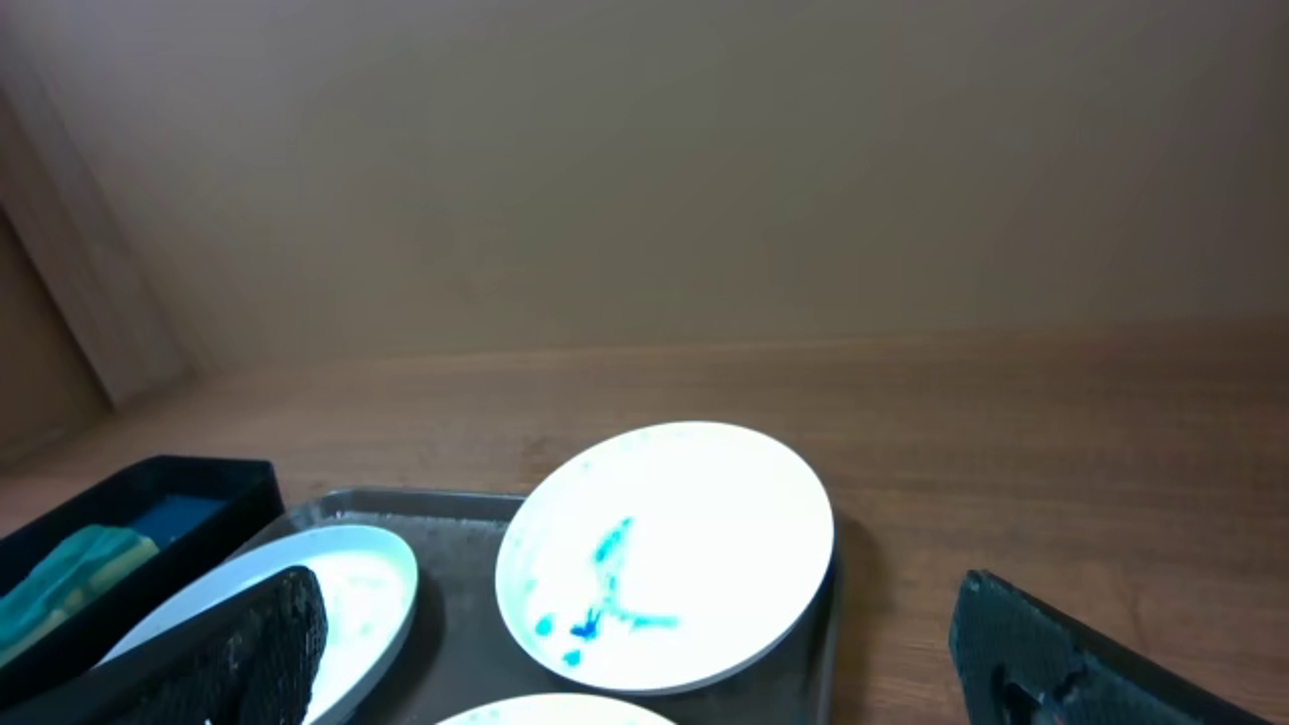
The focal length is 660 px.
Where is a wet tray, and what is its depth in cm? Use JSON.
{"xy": [464, 667], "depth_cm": 33.6}
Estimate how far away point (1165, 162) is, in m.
0.472
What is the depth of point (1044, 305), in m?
0.543
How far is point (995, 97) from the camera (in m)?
0.487
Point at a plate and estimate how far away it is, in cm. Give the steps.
Pixel: (665, 556)
Edge pixels: (498, 558), (828, 558)
Apparent size = 828 - 498 = 330 px
True size ~ 18.0 cm
Depth = focal length * true size / apparent size = 660 * 18.0 / 330 = 36.0 cm
